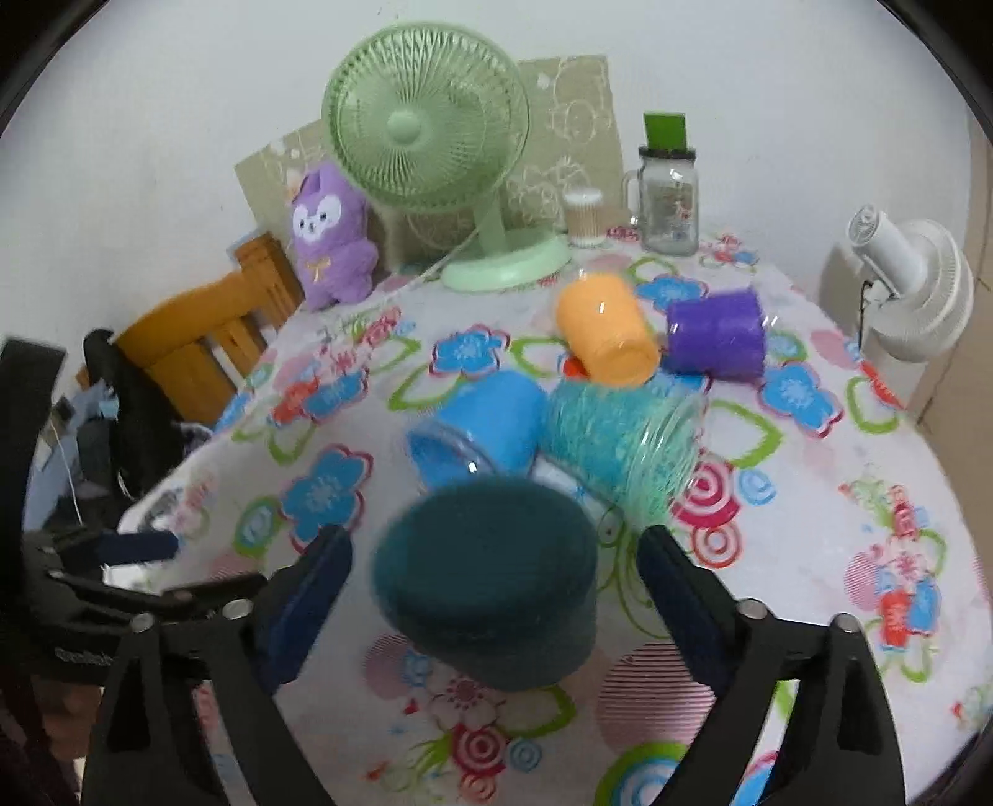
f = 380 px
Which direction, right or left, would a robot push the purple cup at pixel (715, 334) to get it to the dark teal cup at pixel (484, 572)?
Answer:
left
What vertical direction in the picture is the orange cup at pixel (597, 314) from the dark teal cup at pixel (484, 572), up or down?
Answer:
up
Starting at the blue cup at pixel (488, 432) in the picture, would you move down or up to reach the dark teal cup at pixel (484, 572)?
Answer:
down
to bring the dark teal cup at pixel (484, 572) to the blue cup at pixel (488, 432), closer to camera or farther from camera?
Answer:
farther
